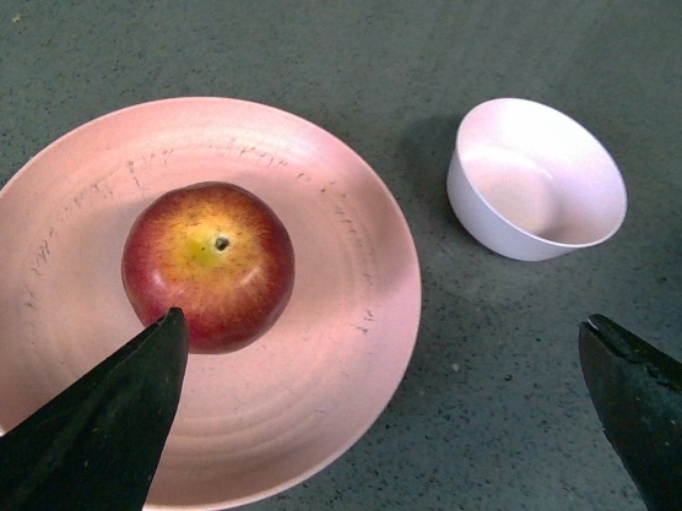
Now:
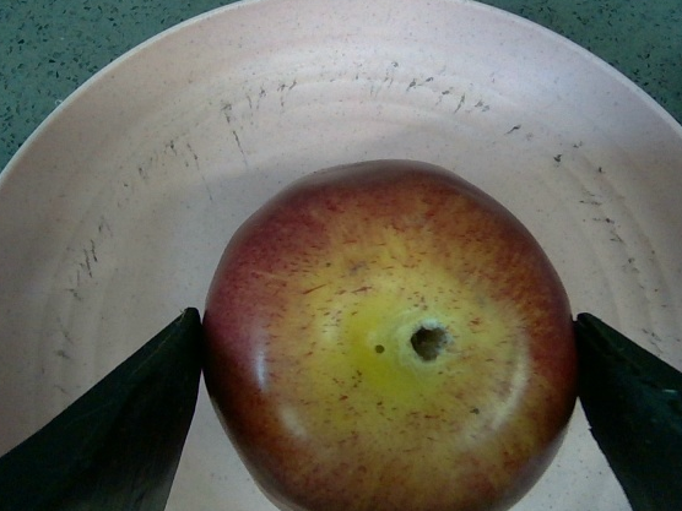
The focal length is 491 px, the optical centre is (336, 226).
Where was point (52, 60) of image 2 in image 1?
[4, 134]
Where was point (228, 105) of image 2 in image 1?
[131, 162]
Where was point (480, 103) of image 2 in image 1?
[281, 161]
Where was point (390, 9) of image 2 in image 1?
[227, 110]
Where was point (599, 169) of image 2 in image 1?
[343, 195]
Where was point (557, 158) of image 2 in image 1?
[322, 190]
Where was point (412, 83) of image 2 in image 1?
[243, 151]
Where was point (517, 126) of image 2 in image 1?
[301, 174]
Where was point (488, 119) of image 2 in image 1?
[286, 170]
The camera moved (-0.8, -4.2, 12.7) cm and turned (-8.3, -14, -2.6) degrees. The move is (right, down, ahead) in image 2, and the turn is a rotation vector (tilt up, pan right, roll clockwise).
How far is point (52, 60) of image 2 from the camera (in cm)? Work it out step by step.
Same point in image 1: (4, 134)
Lens distortion: small
Without the rotation = (4, 134) rotated by (8.3, 14, 2.6) degrees = (154, 62)
Parallax in x = 154 − 52 = 102 px
Pixels from centre = 154 − 336 = -182 px
Depth = (focal length × move right − pixels from centre × move ahead) / parallax = (491 × (-0.8) − (-182) × 12.7) / 102 = (-392.8 − (-2311.4)) / 102 = 1918.6 / 102 = 18.8 cm
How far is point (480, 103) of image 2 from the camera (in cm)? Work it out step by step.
Same point in image 1: (281, 161)
Lens distortion: small
Without the rotation = (281, 161) rotated by (8.3, 14, 2.6) degrees = (407, 86)
Parallax in x = 407 − 480 = -73 px
Pixels from centre = 407 − 336 = 71 px
Depth = (focal length × move right − pixels from centre × move ahead) / parallax = (491 × (-0.8) − 71 × 12.7) / (-73) = (-392.8 − 901.7) / (-73) = -1294.5 / (-73) = 17.7 cm
